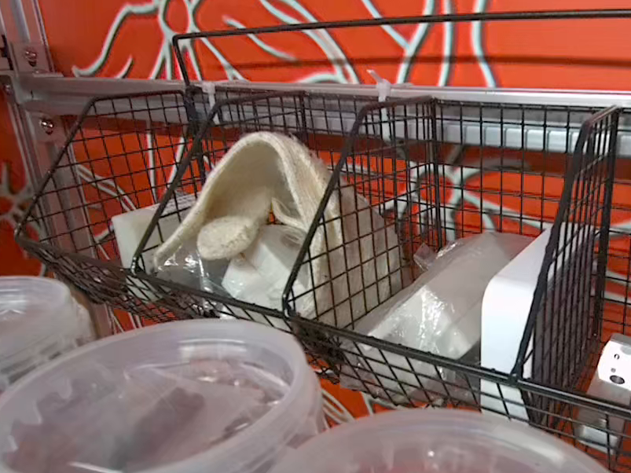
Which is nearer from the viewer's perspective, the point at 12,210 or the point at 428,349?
the point at 428,349

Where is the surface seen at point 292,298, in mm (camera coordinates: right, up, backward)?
(-8, -27, -250)

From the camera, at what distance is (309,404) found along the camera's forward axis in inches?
5.32

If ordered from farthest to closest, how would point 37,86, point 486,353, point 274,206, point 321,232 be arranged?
point 37,86 → point 274,206 → point 321,232 → point 486,353

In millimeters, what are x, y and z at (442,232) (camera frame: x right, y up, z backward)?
(90, 3, -366)

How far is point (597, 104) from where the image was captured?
26.7 cm

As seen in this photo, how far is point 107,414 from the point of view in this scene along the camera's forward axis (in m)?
0.144

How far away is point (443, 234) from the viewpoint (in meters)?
0.377

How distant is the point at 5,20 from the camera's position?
0.646 m

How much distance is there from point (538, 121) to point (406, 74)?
4.82 inches

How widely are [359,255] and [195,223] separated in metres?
0.085

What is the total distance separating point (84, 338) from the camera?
19.7cm

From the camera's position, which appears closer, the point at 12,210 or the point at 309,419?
the point at 309,419

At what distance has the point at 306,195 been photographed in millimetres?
281

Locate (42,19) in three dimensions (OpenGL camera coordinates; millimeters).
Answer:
(-260, 201, -659)

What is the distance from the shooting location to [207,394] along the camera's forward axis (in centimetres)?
15.1

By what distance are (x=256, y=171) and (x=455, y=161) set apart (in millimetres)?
142

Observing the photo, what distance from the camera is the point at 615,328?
0.989 ft

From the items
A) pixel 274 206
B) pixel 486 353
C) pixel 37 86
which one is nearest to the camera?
pixel 486 353

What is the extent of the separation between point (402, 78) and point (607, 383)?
0.819ft

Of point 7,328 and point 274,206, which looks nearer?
point 7,328

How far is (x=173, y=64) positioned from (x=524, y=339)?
0.454 metres

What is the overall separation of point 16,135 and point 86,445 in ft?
2.043
